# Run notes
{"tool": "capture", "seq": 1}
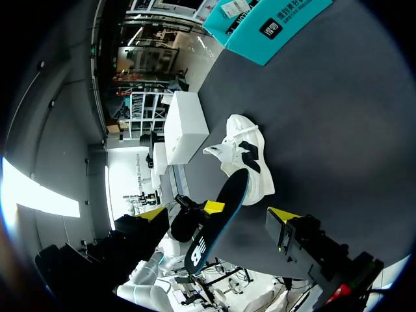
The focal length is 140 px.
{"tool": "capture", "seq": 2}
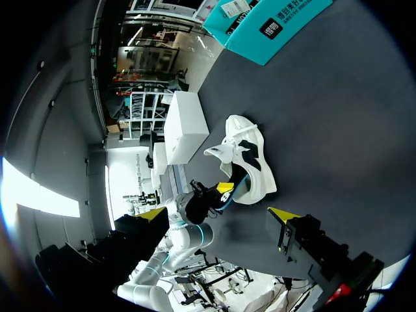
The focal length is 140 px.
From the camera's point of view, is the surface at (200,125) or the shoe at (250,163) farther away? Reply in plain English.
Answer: Out of the shoe at (250,163) and the surface at (200,125), the one further from the camera is the surface at (200,125).
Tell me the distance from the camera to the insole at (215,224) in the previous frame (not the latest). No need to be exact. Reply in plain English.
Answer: The insole at (215,224) in the previous frame (not the latest) appears at a camera distance of 10 inches.
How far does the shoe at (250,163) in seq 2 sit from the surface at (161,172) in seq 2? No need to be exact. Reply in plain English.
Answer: The direct distance between the surface at (161,172) in seq 2 and the shoe at (250,163) in seq 2 works out to 66 inches.
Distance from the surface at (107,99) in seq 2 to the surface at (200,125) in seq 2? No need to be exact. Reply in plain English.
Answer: The actual distance between the surface at (200,125) in seq 2 and the surface at (107,99) in seq 2 is close to 135 inches.
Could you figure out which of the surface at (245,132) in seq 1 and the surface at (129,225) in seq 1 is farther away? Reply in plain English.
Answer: Of the pair the surface at (245,132) in seq 1 and the surface at (129,225) in seq 1, the one farther out is the surface at (245,132) in seq 1.
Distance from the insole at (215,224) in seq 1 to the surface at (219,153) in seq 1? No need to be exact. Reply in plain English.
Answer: The 3D distance between the surface at (219,153) in seq 1 and the insole at (215,224) in seq 1 comes to 7 inches.
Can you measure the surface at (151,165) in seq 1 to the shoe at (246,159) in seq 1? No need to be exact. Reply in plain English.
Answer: Taking depth into account, the surface at (151,165) in seq 1 and the shoe at (246,159) in seq 1 are 148 inches apart.
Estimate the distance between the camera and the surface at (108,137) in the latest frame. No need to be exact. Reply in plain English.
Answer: The z-distance from the camera to the surface at (108,137) in the latest frame is 158 inches.
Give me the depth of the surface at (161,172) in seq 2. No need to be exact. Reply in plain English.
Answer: Relative to the camera, the surface at (161,172) in seq 2 sits at a depth of 70 inches.
